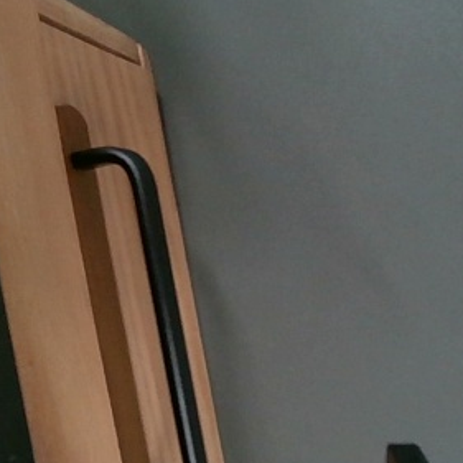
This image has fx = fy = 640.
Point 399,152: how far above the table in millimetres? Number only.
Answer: 0
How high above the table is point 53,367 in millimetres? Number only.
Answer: 177
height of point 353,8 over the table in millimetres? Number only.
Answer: 0
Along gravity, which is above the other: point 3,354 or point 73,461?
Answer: point 3,354
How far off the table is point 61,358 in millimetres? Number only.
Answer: 171
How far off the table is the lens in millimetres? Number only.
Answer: 370
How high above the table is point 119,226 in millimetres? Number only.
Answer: 97
